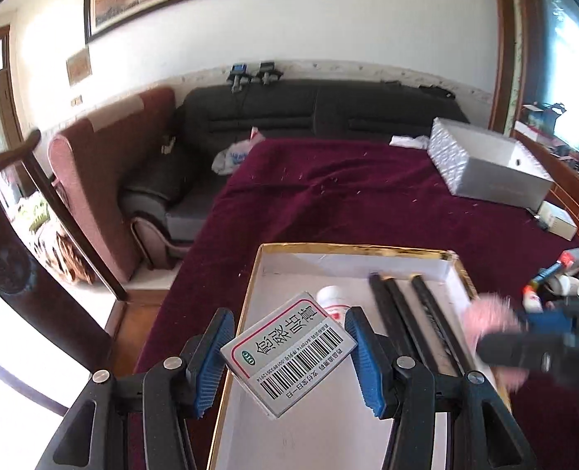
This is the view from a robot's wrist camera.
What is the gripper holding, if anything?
It is holding a small white packet with a barcode and red and black printing on it.
Which is farther out, the gold-rimmed tray at [255, 276] or the spot at [205, 386]? Answer in a sentence.
Ranking the gold-rimmed tray at [255, 276] and the spot at [205, 386] by depth, the farther comes out as the gold-rimmed tray at [255, 276].
Please report the distance between the lens and the spot at [222, 429]. Roughly is fine. Answer in a sentence.
By my estimate, the spot at [222, 429] is 12 cm from the camera.
Work out how far the maroon cloth at [348, 194] is from the gold-rimmed tray at [255, 276]. Roughly is fine. Answer in a sentence.
A string stretched from the maroon cloth at [348, 194] to the gold-rimmed tray at [255, 276] would measure 25 cm.
Need depth of the spot at [110, 118] from the camera. Roughly is fine. Answer in a sentence.
Measured from the camera, the spot at [110, 118] is 85 cm away.
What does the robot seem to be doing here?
Moving a small packet into or out of a tray
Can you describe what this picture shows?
A gripper with blue-tipped fingers holds a small barcoded packet over a white tray with a gold-coloured rim, on a table with a maroon cloth, with a dark sofa in the background.
